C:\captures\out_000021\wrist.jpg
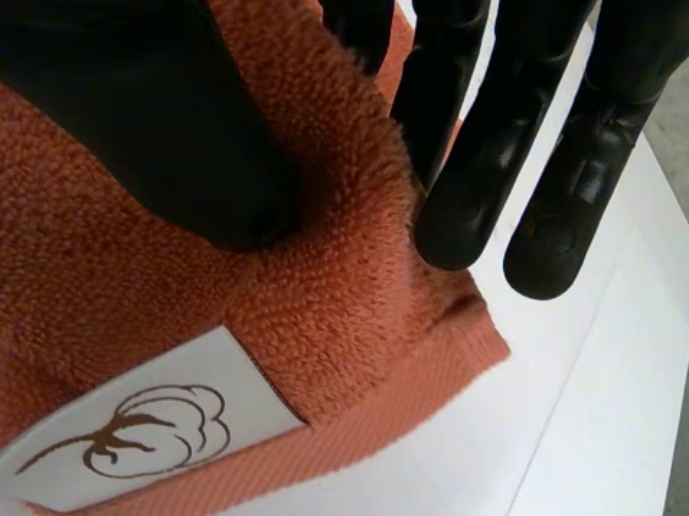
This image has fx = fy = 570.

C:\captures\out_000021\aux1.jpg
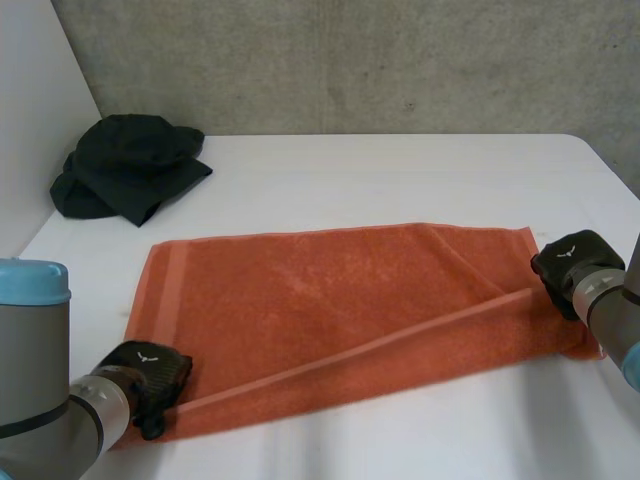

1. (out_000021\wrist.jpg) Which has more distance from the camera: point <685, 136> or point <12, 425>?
Point <685, 136>
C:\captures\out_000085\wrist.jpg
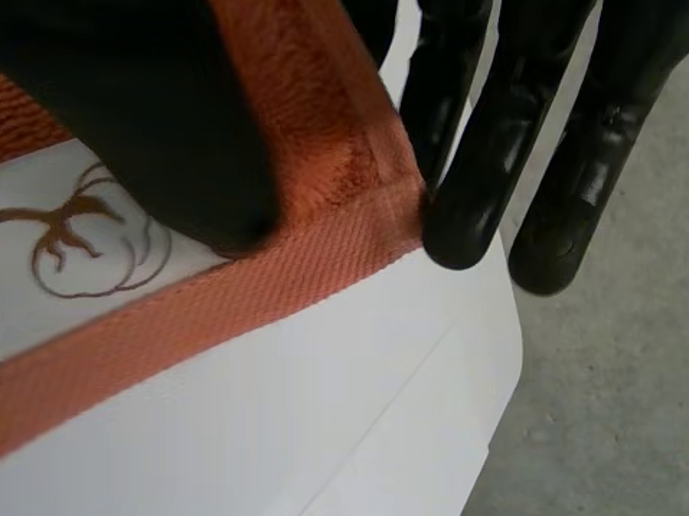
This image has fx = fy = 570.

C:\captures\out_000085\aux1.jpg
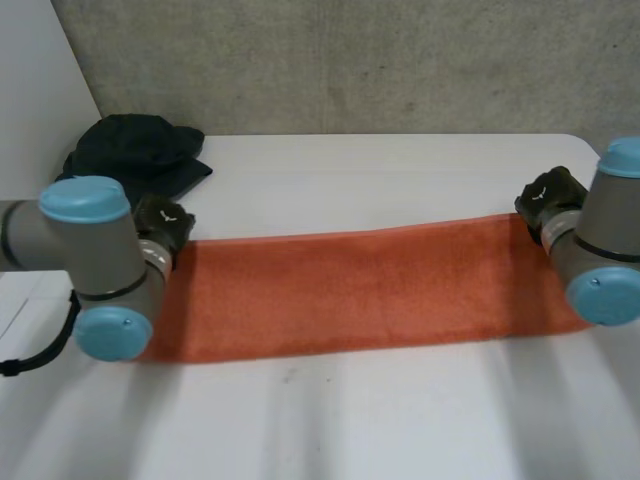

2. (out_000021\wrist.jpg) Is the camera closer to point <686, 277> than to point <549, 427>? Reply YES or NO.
NO
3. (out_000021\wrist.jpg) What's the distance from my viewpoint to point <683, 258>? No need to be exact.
Roughly 570 millimeters
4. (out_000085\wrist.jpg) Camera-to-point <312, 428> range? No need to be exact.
Roughly 277 millimeters
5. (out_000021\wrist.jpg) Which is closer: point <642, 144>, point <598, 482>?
Point <598, 482>
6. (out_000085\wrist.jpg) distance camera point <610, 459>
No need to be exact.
Roughly 620 millimeters
